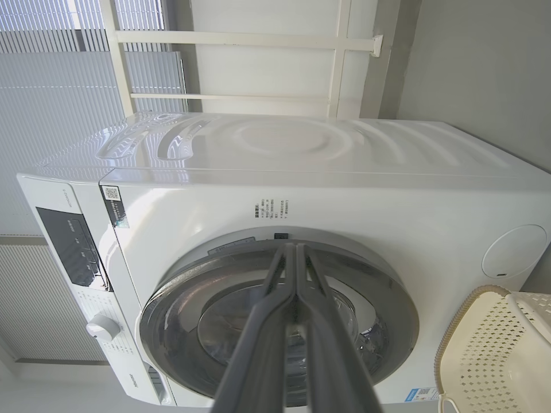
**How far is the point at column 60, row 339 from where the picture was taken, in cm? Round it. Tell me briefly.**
168 cm from the camera.

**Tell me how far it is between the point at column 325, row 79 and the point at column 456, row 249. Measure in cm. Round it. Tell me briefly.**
Somewhere around 79 cm.

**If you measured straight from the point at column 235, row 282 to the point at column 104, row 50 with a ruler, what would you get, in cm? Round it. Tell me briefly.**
Best guess: 103 cm.

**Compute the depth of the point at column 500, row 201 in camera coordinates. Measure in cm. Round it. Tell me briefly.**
Roughly 36 cm.

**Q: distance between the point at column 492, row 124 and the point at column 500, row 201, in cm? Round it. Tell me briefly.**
About 27 cm, straight-line.

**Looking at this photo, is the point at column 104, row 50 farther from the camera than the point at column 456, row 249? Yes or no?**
yes

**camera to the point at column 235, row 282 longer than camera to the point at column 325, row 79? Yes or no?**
no

